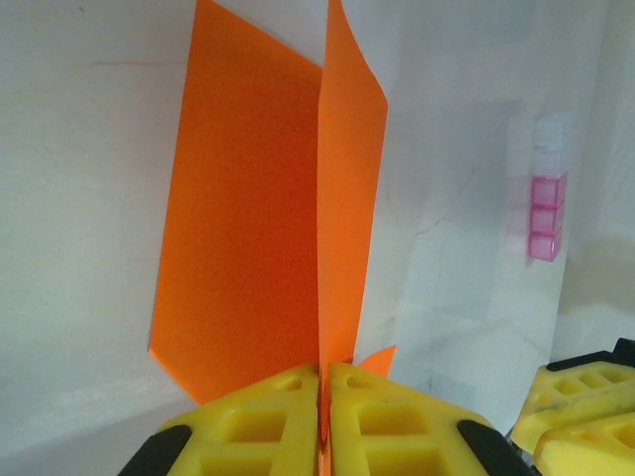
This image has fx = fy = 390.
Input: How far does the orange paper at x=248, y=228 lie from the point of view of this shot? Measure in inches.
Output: 5.0 inches.
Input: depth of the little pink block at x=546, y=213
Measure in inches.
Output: 15.0 inches.
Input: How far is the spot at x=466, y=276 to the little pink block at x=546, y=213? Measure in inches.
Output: 6.4 inches.
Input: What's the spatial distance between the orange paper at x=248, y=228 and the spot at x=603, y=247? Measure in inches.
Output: 26.7 inches.
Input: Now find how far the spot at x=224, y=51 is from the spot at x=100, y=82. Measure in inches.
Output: 1.5 inches.
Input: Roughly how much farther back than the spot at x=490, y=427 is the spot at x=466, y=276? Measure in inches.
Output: 8.6 inches.
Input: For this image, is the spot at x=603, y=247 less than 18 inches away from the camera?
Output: No.
